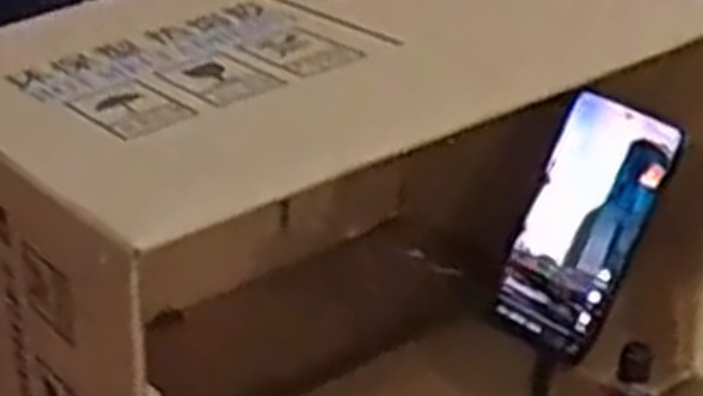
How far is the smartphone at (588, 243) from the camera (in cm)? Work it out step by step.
Edge pixels: (634, 108), (530, 342)
True size across the line of sight ≈ 16.1 cm
Size in pixels = √((634 - 530)² + (342 - 108)²) = 256 px
Focal length ≈ 1250 px
Distance = focal length × true size / size in pixels = 1250 × 16.1 / 256 = 78.6 cm
